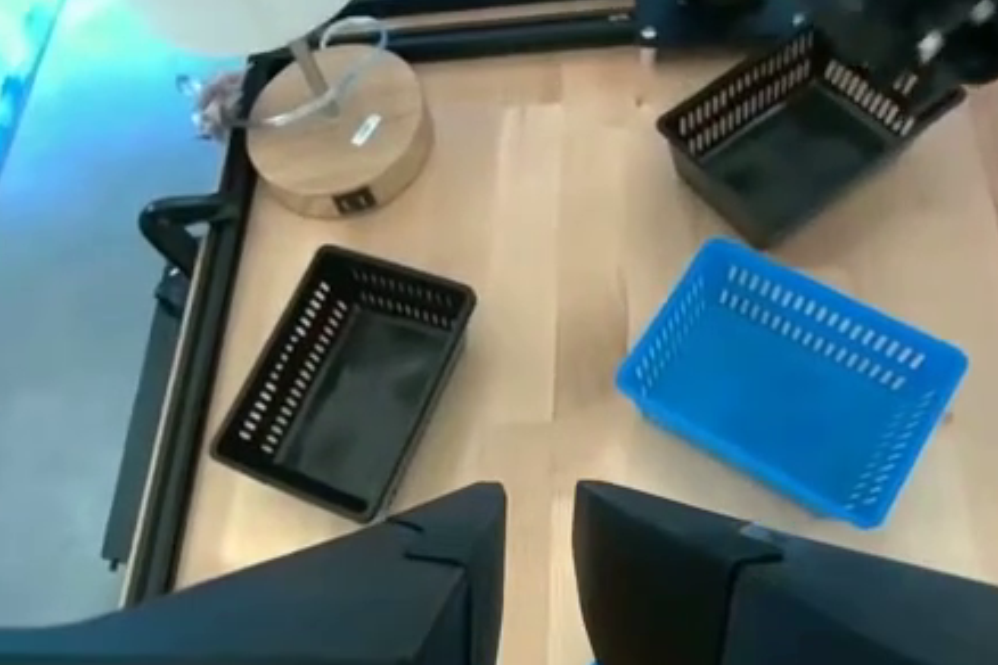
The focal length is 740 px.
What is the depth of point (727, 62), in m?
0.56
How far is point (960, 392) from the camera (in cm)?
43.7
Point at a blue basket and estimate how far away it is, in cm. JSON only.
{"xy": [773, 372], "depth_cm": 45.8}
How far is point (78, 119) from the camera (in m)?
1.95
